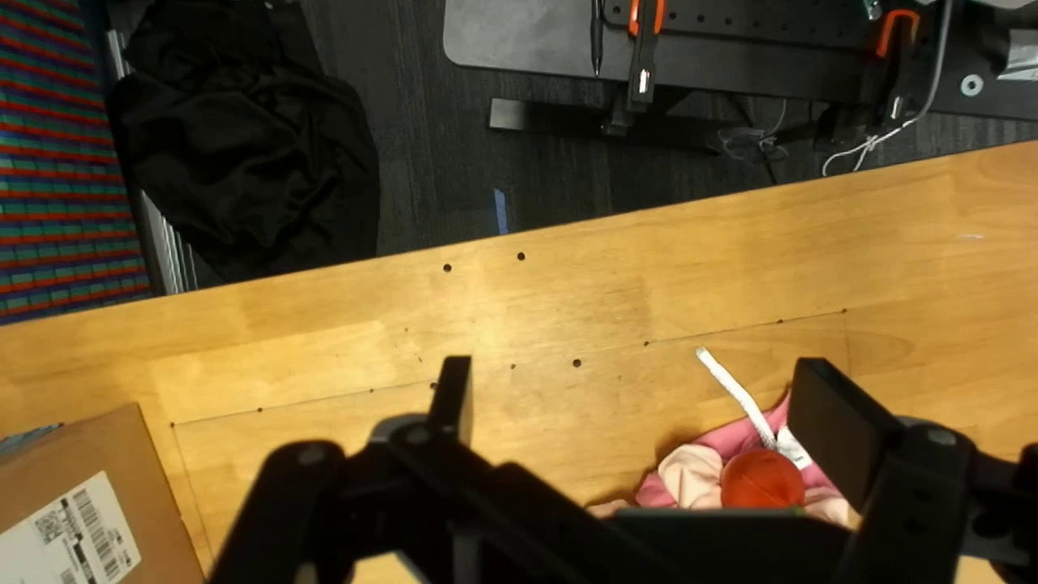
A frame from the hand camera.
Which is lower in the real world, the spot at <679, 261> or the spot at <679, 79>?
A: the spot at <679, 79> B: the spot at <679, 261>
B
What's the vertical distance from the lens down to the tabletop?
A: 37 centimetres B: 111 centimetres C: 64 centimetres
C
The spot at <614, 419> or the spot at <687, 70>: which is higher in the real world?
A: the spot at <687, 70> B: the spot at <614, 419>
A
